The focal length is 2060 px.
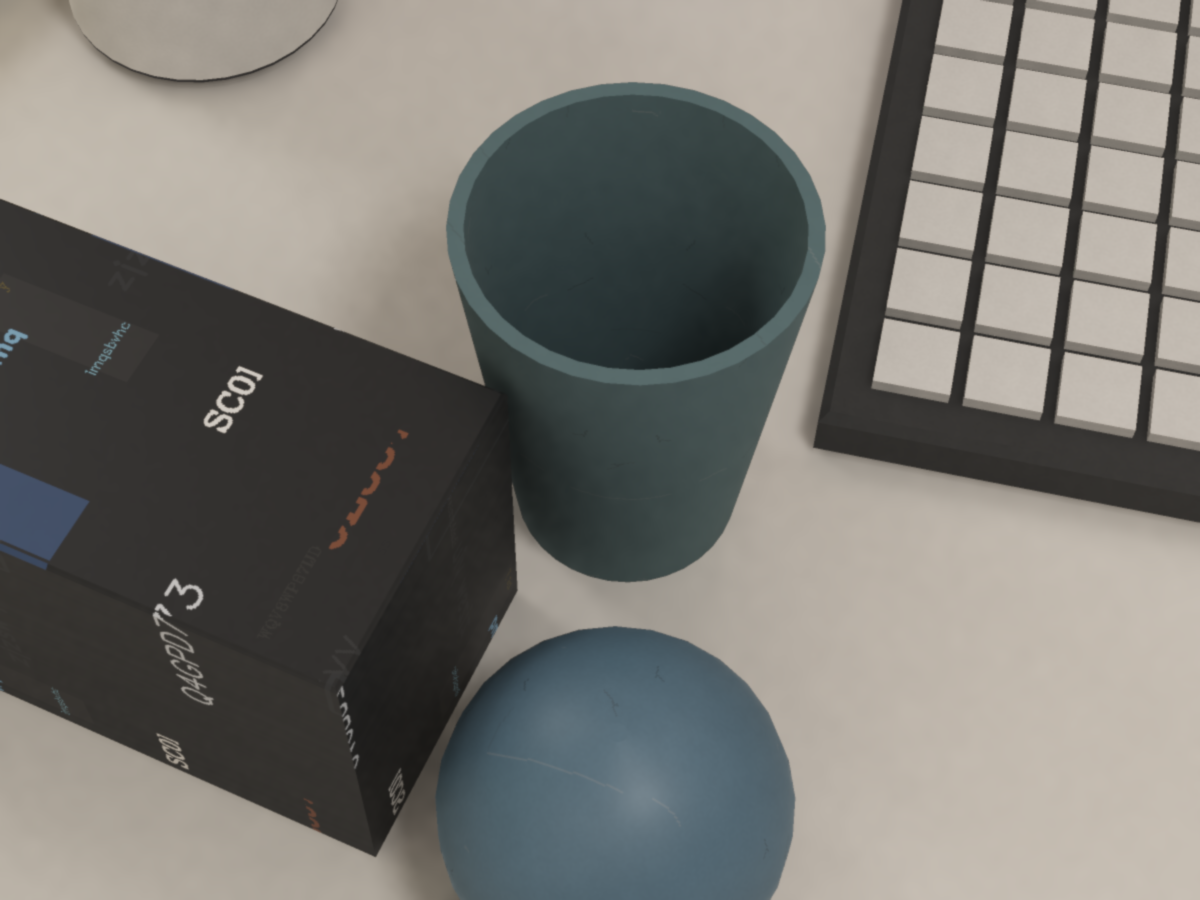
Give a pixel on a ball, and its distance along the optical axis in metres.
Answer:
[615,777], 0.331 metres

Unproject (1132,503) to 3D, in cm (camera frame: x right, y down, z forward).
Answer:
(11.0, 1.1, 42.5)

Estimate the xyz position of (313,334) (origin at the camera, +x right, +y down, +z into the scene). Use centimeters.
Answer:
(-5.0, -2.0, 36.0)

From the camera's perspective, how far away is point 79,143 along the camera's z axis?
0.478m

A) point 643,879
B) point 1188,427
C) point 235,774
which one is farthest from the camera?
point 1188,427

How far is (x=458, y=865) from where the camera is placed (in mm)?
346

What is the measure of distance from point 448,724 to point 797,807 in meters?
0.070

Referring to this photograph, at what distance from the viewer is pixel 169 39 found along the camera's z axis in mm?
470

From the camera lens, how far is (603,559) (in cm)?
41.0

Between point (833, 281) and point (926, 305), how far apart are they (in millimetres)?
30

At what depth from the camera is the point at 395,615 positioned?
340mm

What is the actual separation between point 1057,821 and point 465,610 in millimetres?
120

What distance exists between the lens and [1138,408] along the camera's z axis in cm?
42.6

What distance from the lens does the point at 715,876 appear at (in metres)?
0.335

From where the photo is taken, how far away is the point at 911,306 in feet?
1.428

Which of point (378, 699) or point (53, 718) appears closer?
point (378, 699)

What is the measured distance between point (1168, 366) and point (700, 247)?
0.351 feet

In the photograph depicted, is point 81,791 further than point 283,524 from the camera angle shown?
Yes
